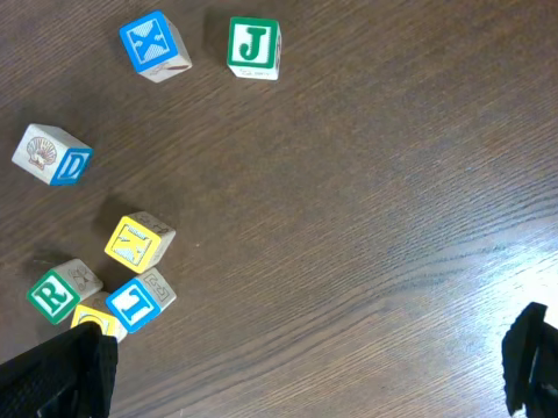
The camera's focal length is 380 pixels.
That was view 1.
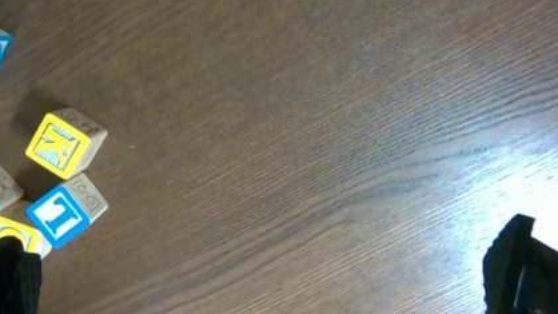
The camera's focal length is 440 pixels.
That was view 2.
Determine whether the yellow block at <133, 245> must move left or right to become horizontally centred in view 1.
right
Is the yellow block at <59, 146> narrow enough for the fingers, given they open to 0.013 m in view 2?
No.
